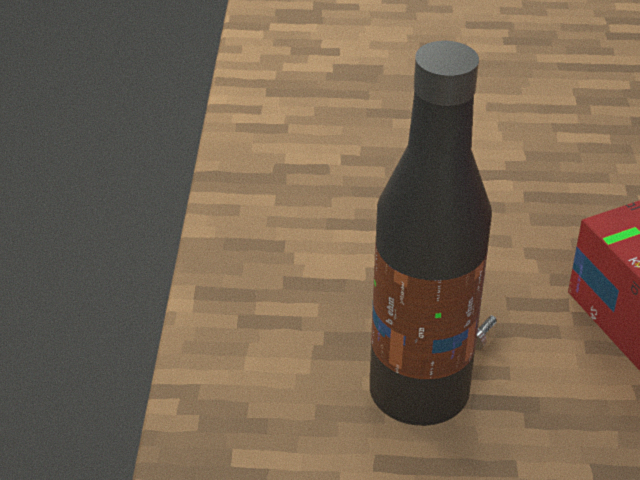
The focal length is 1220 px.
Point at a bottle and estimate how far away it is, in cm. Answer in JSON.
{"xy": [431, 249], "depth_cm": 61.6}
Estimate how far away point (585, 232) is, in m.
0.748
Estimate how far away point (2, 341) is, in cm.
192.7
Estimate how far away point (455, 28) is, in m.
1.032
